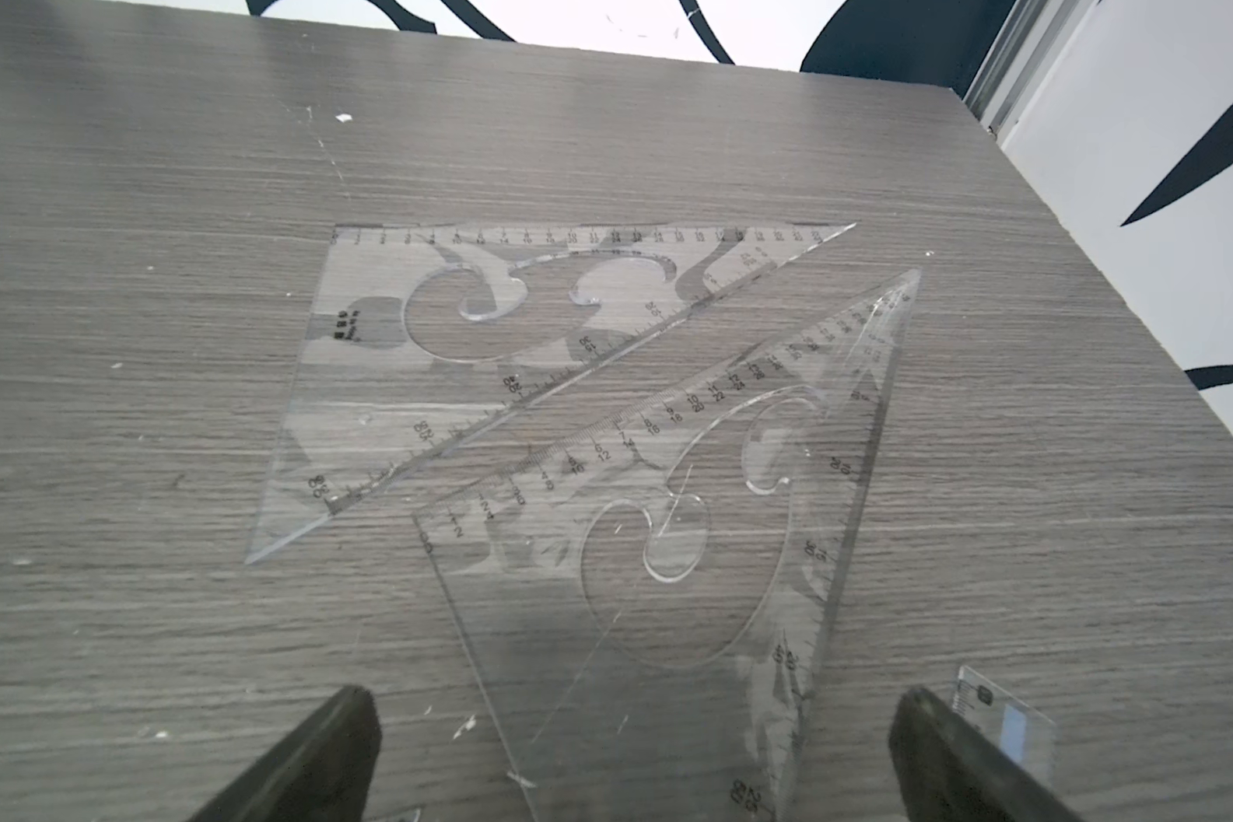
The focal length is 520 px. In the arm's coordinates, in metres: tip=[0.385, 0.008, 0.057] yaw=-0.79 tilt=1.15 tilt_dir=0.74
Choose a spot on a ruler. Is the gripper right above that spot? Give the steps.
Ruler: pixel (642, 563)
Going straight down, the gripper lands at: (639, 753)
Error right in the image ~ 0.000 m
Error up in the image ~ 0.045 m
Image right, in the arm's axes = (cos(yaw), sin(yaw)) = (cos(-0.79), sin(-0.79)) = (0.704, -0.710)
Image up, in the arm's axes = (-sin(yaw), cos(yaw)) = (0.710, 0.704)
Move = error right * image right + error up * image up = 0.000 * (0.704, -0.710) + 0.045 * (0.710, 0.704) = (0.032, 0.032) m
Target = tip + move = (0.385, 0.008) + (0.032, 0.032) = (0.417, 0.040) m
Length of the move = sqrt(0.032**2 + 0.032**2) = 0.045 m
Lined up (within 0.02 m)? 0.045 >= 0.02, so no
